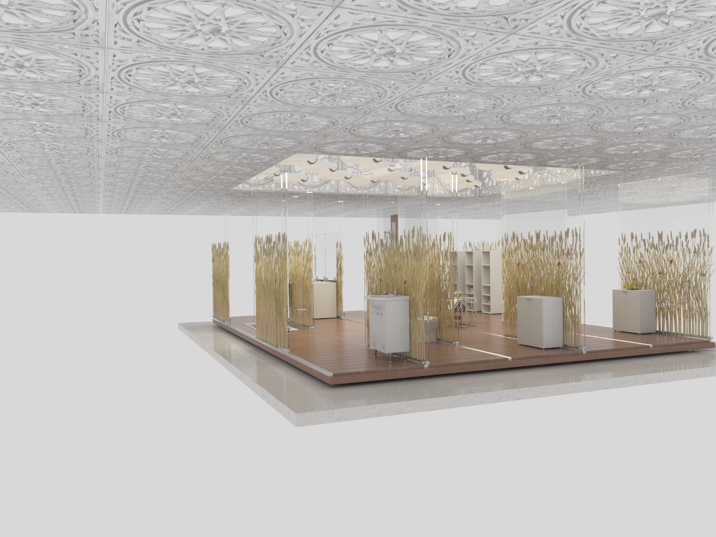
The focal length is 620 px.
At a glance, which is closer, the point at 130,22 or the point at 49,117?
the point at 130,22

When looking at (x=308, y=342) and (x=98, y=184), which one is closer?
(x=308, y=342)

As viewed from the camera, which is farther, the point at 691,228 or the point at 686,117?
the point at 691,228

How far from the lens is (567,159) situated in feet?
30.9

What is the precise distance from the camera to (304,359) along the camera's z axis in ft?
27.1

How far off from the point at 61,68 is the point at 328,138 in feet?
11.3

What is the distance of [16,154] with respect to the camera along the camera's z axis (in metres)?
8.40

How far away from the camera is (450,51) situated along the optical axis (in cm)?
442

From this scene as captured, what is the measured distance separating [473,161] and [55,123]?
577 cm

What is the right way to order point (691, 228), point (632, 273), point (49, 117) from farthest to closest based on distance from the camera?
1. point (632, 273)
2. point (691, 228)
3. point (49, 117)

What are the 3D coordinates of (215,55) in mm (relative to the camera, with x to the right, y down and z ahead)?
(-1024, -1525, 4440)

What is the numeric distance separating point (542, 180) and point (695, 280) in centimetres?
300

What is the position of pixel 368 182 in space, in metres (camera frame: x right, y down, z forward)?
(0.15, -1.26, 9.08)

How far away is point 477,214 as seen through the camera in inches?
604

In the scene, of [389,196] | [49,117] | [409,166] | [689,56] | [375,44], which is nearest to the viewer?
[375,44]

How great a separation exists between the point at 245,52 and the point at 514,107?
9.54 feet

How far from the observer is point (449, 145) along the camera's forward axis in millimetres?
8146

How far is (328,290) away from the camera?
13.8 m

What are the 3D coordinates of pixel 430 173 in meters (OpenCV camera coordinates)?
(1.74, -2.28, 14.91)

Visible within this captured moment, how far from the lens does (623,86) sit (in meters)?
5.41

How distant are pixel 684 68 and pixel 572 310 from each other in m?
4.46

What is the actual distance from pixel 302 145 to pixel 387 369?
3.04 meters

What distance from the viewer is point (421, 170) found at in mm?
7601
